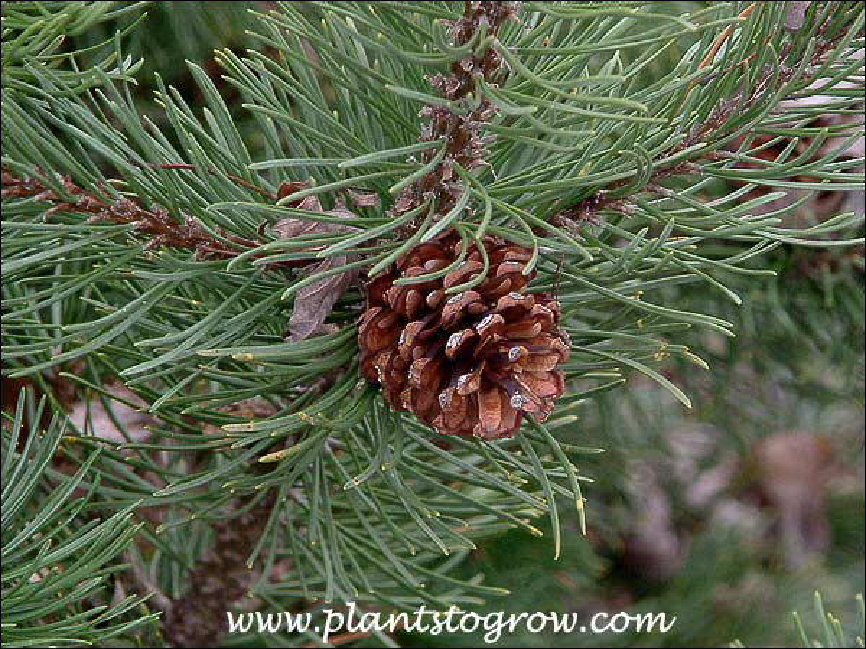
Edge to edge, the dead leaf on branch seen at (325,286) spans 0.7 inches.
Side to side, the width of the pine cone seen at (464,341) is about 1.7 inches.
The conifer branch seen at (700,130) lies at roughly 13.4 inches from the camera.
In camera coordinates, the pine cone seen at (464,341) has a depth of 13.0 inches.
